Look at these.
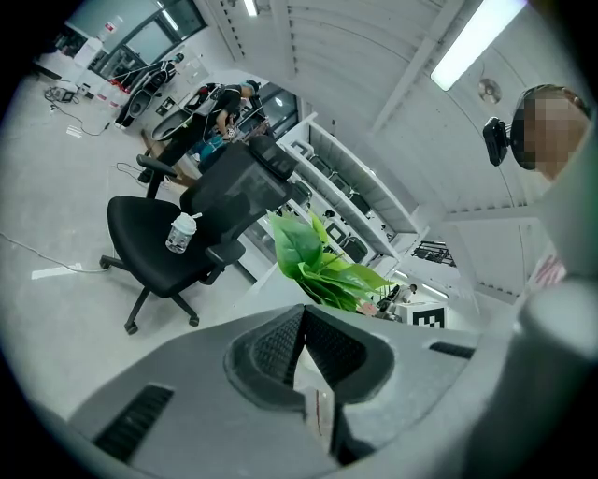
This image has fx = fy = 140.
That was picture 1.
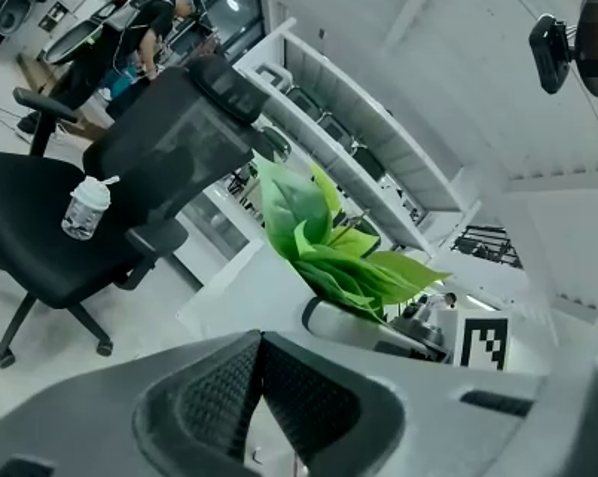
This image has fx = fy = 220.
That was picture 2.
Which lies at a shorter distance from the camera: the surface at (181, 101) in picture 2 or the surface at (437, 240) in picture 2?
The surface at (181, 101) in picture 2

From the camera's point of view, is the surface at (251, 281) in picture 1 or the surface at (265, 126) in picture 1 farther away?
The surface at (265, 126) in picture 1

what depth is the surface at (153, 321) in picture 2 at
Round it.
1.0m

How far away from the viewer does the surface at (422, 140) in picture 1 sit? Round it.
1.5m

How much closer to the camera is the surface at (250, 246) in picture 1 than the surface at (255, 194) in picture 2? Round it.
1.3m

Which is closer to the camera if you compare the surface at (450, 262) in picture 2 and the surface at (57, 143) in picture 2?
The surface at (57, 143) in picture 2

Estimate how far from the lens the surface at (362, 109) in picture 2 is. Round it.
1.6m

